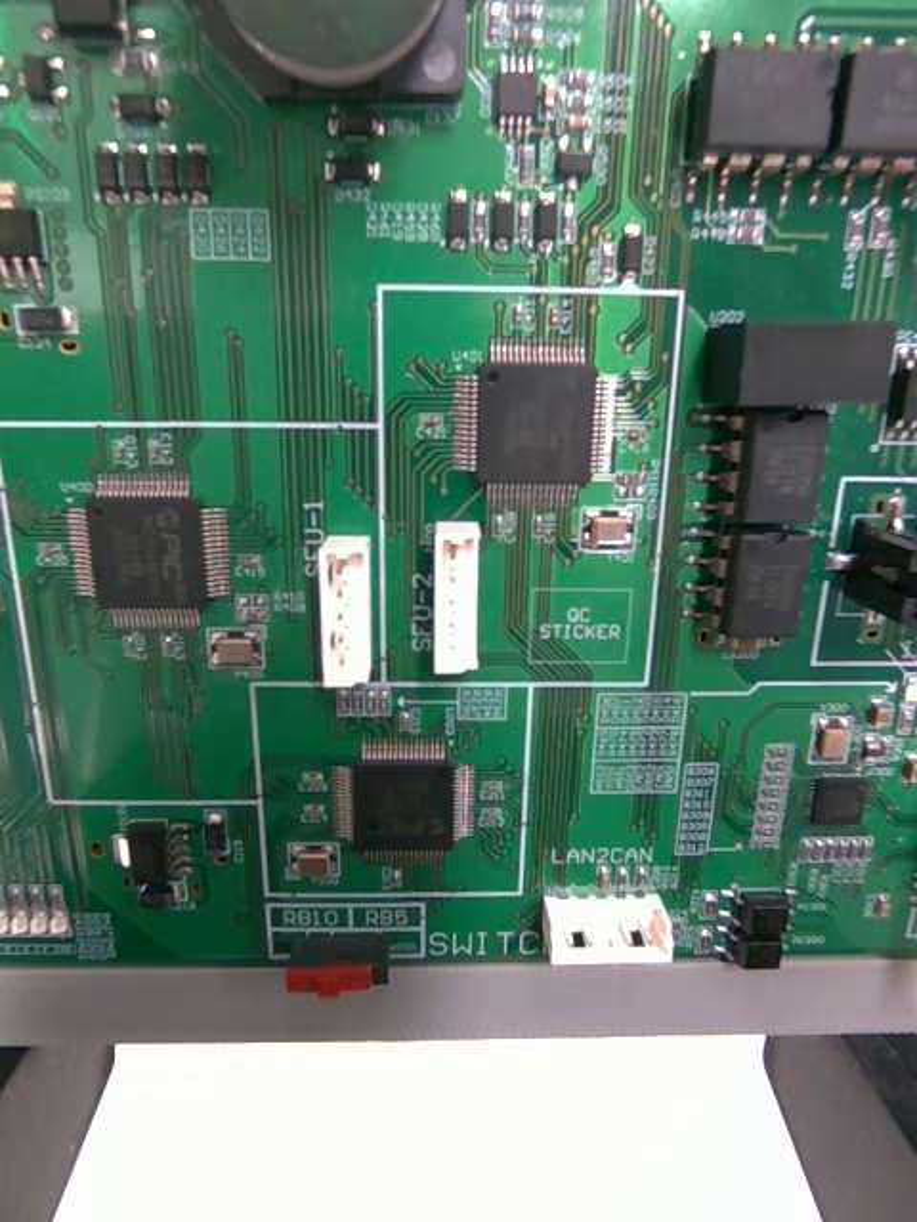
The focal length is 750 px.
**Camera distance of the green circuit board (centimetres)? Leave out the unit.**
6.6

